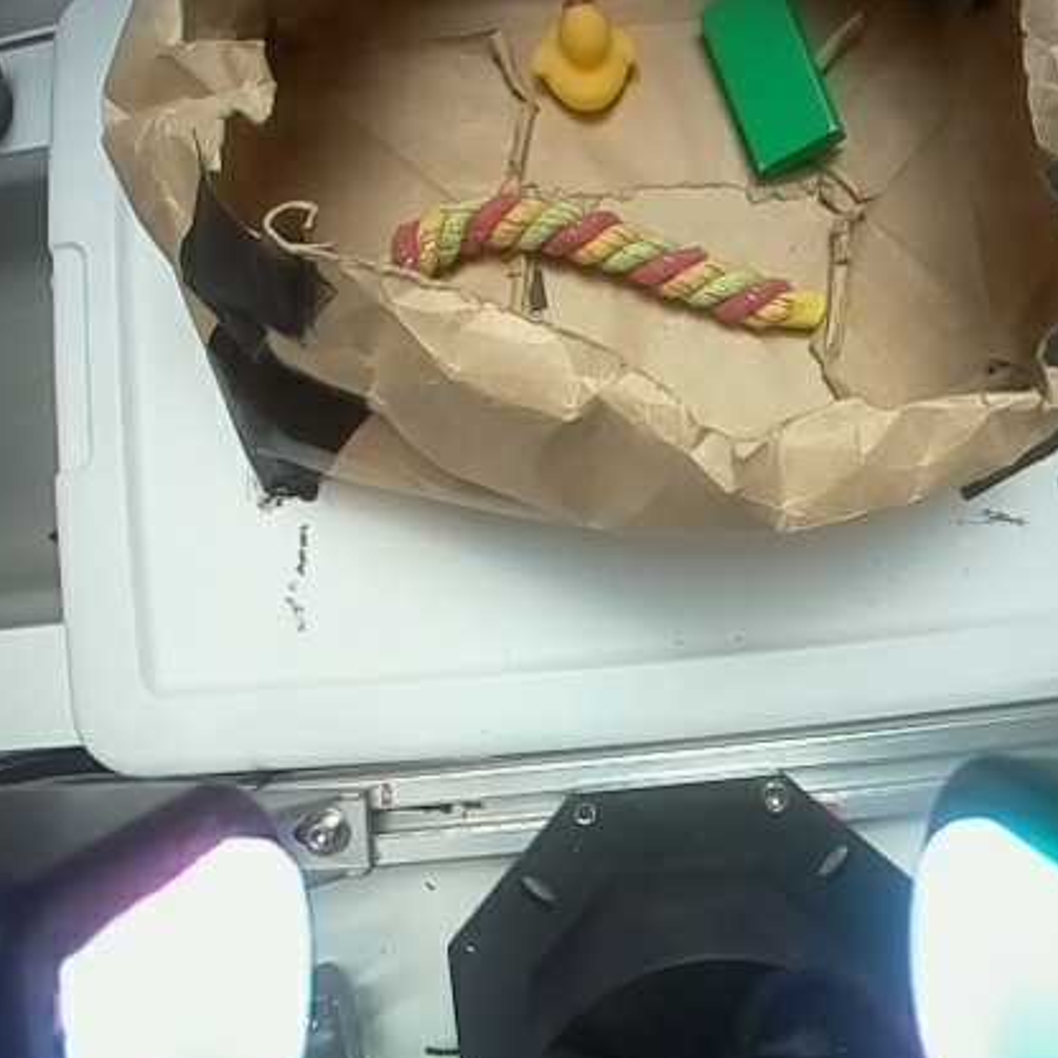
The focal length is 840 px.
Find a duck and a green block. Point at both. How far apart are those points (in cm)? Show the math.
Duck: pixel (586, 57), depth: about 27.4 cm
Green block: pixel (779, 95), depth: about 27.1 cm
Gap across the image: about 6.5 cm
Depth gap = 27.4 - 27.1 = 0.3 cm
Straight-line distance = sqrt(gap across the image^2 + depth gap^2) = sqrt(6.5^2 + 0.3^2) = 6.5 cm
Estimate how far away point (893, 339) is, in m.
0.282
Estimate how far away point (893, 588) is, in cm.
28.2
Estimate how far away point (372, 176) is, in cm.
28.9
